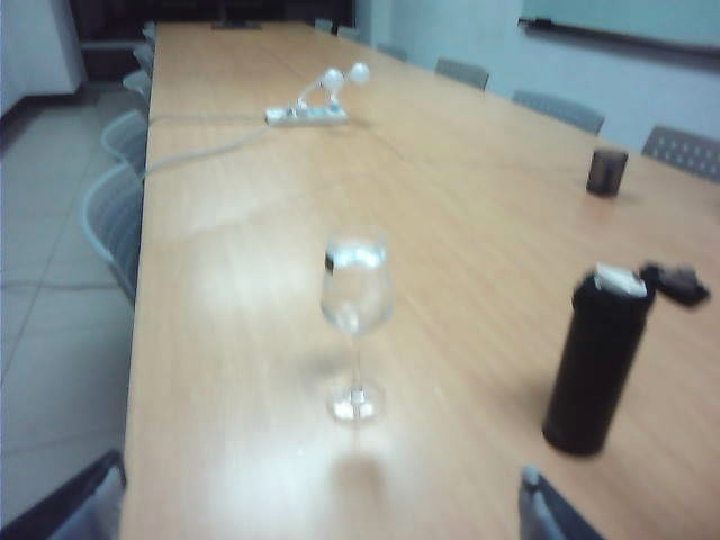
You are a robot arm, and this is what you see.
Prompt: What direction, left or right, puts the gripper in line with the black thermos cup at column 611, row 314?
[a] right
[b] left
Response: [a]

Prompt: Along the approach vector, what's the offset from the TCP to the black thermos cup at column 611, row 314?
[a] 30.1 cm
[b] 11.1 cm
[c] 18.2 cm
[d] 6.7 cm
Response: [a]

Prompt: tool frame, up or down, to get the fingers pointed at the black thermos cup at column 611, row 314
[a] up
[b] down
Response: [b]

